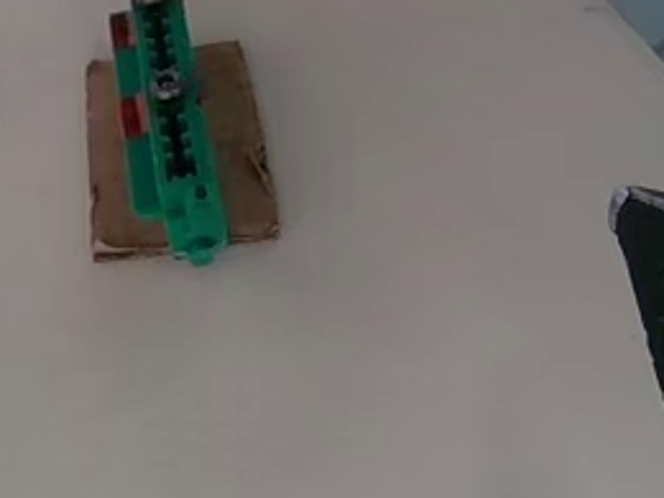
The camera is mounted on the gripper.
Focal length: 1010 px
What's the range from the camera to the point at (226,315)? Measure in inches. 5.7 inches
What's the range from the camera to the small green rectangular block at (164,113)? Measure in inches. 5.7 inches
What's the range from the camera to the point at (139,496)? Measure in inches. 5.1 inches
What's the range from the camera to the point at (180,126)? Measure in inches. 5.7 inches
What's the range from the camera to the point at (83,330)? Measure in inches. 5.6 inches
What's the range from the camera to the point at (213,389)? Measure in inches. 5.4 inches
